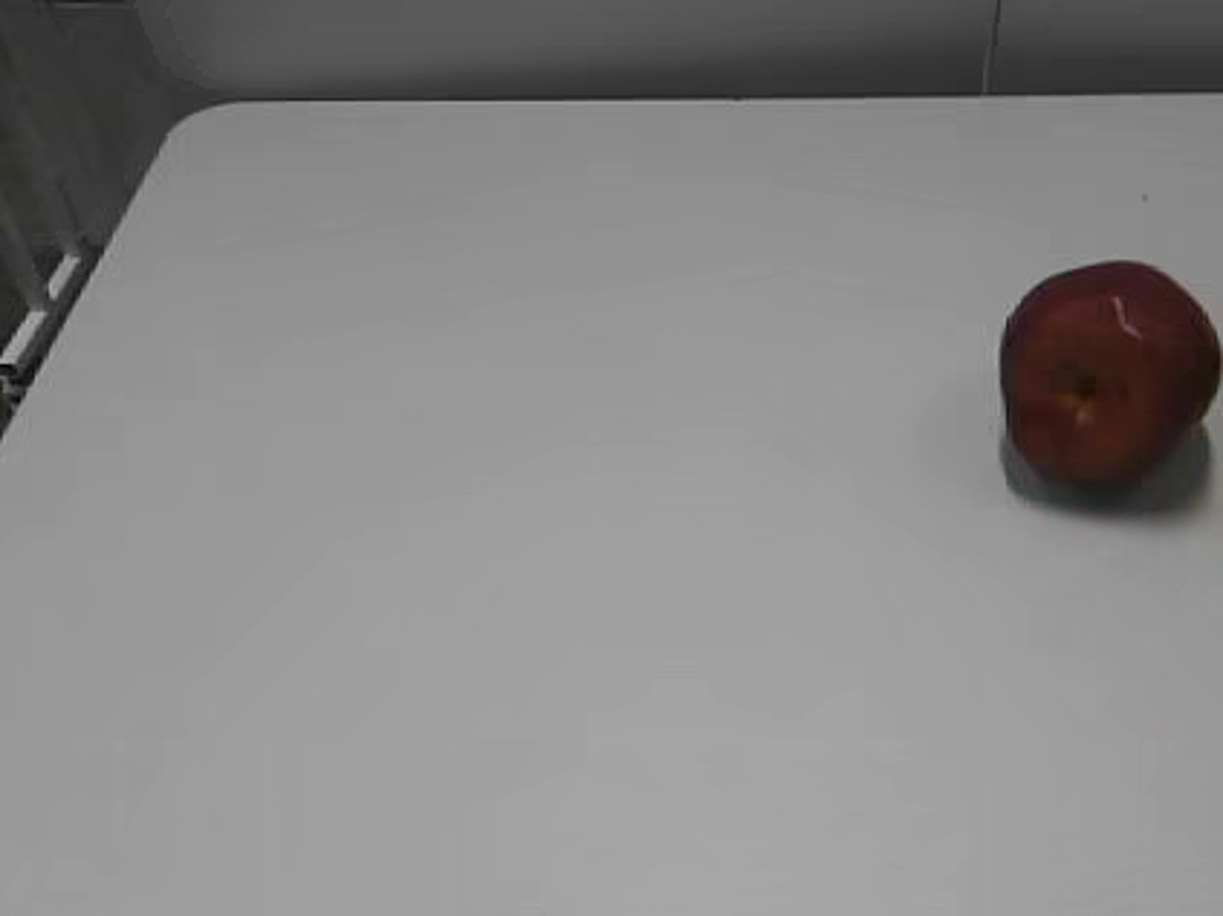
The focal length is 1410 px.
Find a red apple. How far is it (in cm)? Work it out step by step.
Pixel: (1111, 374)
Edges: (1110, 264), (1110, 492)
Apparent span = 492 - 264 = 228 px
True span: about 7.5 cm
Depth = focal length * true span / apparent span = 1410 * 7.5 / 228 = 46.4 cm
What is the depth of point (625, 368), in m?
0.545
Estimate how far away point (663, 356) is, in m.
0.550
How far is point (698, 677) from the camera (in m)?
0.445
